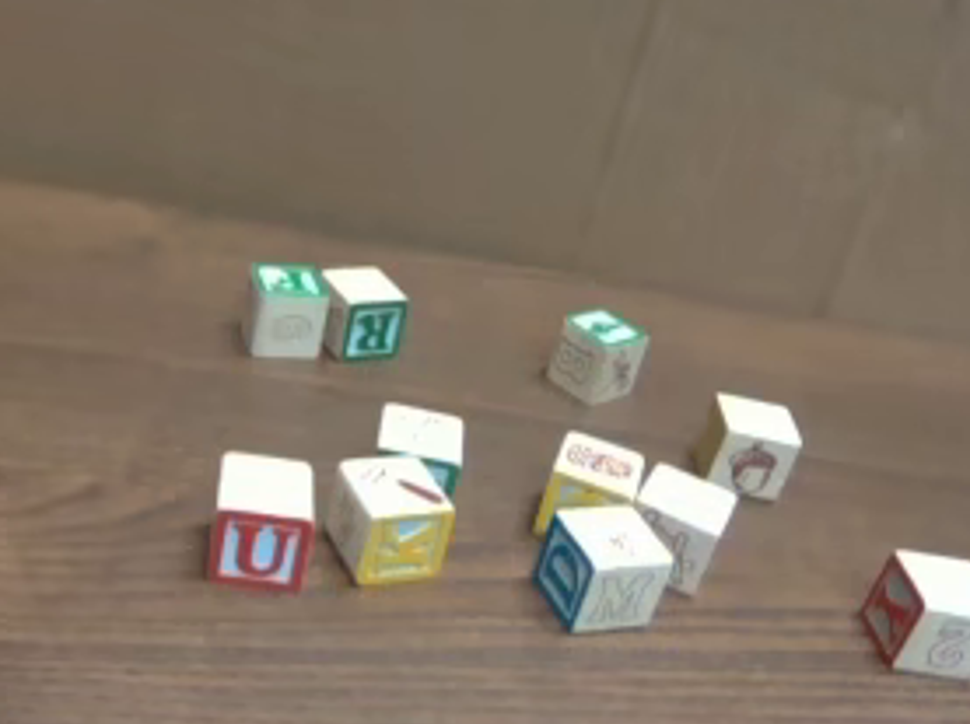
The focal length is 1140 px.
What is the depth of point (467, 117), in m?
0.594
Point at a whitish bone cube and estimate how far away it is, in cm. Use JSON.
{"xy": [751, 442], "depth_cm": 44.7}
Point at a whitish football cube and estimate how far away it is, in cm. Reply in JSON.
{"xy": [940, 617], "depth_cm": 37.1}
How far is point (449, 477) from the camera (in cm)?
39.0
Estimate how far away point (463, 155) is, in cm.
60.6
